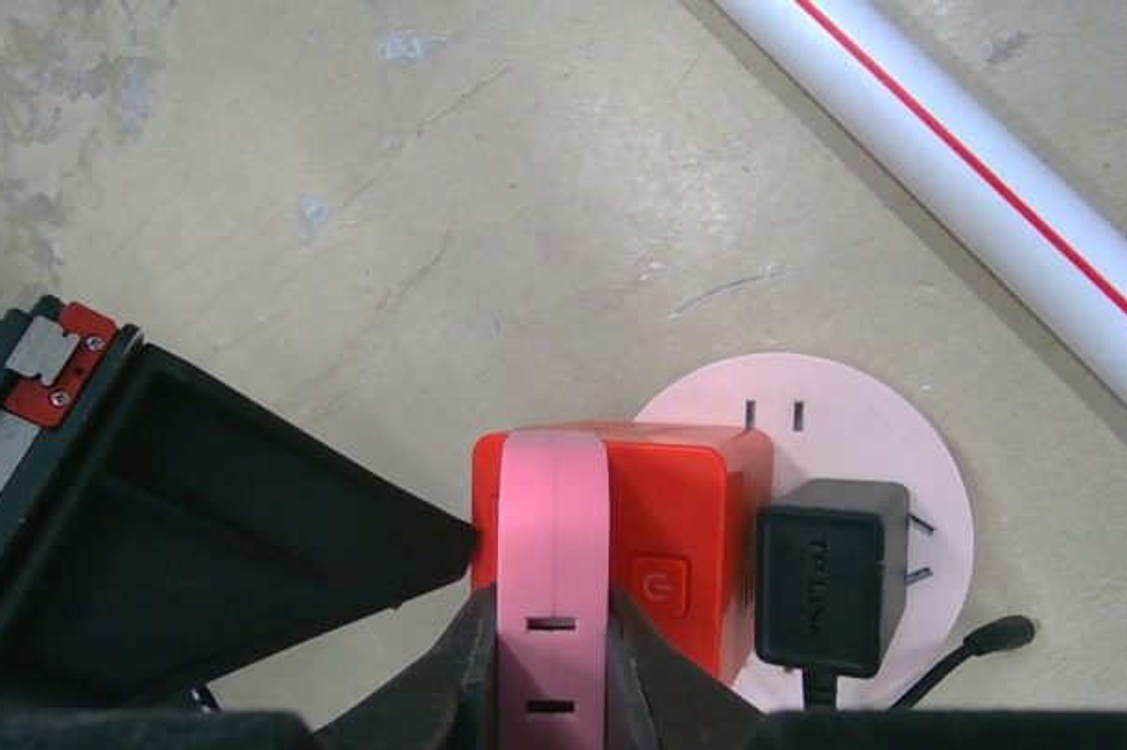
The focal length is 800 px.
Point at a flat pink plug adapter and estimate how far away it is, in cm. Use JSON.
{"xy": [550, 555], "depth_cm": 11.5}
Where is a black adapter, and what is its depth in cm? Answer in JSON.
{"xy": [827, 583], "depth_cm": 16.2}
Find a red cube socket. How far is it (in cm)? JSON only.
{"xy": [676, 535], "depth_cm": 15.5}
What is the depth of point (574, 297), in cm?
26.5
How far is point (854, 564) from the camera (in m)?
0.16
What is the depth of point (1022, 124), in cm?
21.1
